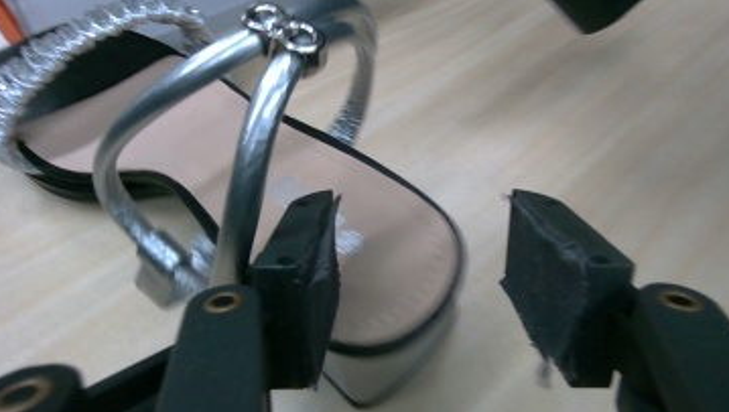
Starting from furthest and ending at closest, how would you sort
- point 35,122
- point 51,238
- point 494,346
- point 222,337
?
1. point 35,122
2. point 51,238
3. point 494,346
4. point 222,337

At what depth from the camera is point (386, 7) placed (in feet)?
0.90

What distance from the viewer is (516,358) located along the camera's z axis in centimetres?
15.1

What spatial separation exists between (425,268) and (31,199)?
0.18 m

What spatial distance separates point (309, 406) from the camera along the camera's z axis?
0.15m

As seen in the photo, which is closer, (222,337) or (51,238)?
(222,337)

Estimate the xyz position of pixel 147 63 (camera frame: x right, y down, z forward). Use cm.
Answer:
(-11.0, -7.3, 22.8)

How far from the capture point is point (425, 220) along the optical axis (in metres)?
0.12

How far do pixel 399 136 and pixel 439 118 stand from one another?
0.079ft

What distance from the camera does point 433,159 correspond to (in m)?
0.20

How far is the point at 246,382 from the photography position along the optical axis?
5.3 cm

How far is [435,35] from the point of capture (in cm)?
25.7

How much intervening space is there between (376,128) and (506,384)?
4.96 inches

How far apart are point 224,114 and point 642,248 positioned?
19.2 cm

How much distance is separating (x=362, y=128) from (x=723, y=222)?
165 mm

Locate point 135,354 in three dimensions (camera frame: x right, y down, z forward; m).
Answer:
(-0.079, 0.051, 0.158)

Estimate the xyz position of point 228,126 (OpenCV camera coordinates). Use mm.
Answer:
(-62, -37, 205)

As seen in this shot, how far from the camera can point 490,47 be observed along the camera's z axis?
0.816 ft

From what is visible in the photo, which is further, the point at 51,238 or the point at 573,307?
the point at 51,238

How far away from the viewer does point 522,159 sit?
0.20 metres

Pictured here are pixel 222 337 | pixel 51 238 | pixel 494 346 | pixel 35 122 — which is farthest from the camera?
pixel 35 122

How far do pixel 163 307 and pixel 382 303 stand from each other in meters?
0.10

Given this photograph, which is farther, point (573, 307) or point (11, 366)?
point (11, 366)
